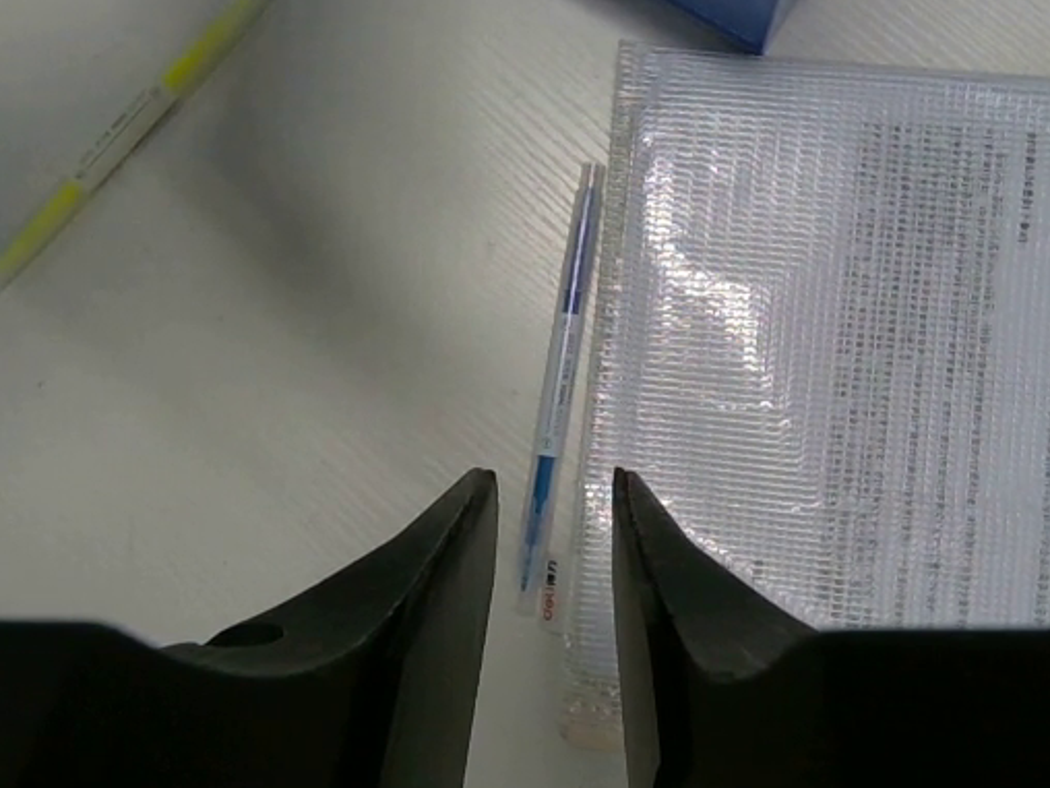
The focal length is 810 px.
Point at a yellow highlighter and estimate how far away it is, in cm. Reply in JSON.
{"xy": [143, 114], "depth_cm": 29.6}
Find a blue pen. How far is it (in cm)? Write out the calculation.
Position in the image: (567, 338)
Edges: (533, 611), (584, 165)
Span in pixels = √((584 − 533)² + (611 − 165)²) = 449 px
True span ≈ 15.5 cm
Distance from the camera = focal length × true span ÷ span in pixels = 810 × 15.5 ÷ 449 = 28.0 cm
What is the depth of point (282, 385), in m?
0.29
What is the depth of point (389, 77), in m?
0.29
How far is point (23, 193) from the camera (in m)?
0.30
